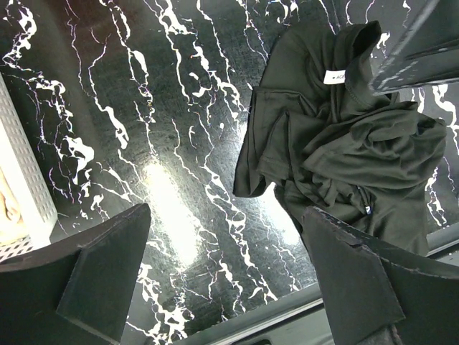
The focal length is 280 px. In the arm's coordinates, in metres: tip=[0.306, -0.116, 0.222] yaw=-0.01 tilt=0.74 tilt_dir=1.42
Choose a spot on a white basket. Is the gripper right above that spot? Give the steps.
White basket: at (18, 162)
Spot straight below the gripper: (207, 167)
Gap right in the picture ≈ -0.167 m
Gap up in the picture ≈ 0.015 m
Picture right, in the arm's axes = (cos(yaw), sin(yaw)) = (cos(-0.01), sin(-0.01)) = (1.000, -0.010)
Picture up, in the arm's axes = (-sin(yaw), cos(yaw)) = (0.010, 1.000)
Move = gap right · picture right + gap up · picture up = -0.167 · (1.000, -0.010) + 0.015 · (0.010, 1.000) = (-0.167, 0.017) m
Target = tip + move = (0.306, -0.116) + (-0.167, 0.017) = (0.139, -0.099) m
Distance to move = √((-0.167)² + 0.017²) = 0.168 m
Lined up (within 0.02 m)? 0.168 ≥ 0.02, so no
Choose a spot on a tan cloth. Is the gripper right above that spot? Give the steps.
Tan cloth: at (13, 230)
Spot straight below the gripper: (207, 167)
Gap right in the picture ≈ -0.179 m
Gap up in the picture ≈ -0.046 m
Picture right, in the arm's axes = (cos(yaw), sin(yaw)) = (cos(-0.01), sin(-0.01)) = (1.000, -0.010)
Picture up, in the arm's axes = (-sin(yaw), cos(yaw)) = (0.010, 1.000)
Move = gap right · picture right + gap up · picture up = -0.179 · (1.000, -0.010) + (-0.046) · (0.010, 1.000) = (-0.179, -0.044) m
Target = tip + move = (0.306, -0.116) + (-0.179, -0.044) = (0.127, -0.160) m
Distance to move = √((-0.179)² + (-0.044)²) = 0.184 m
Lined up (within 0.02 m)? 0.184 ≥ 0.02, so no
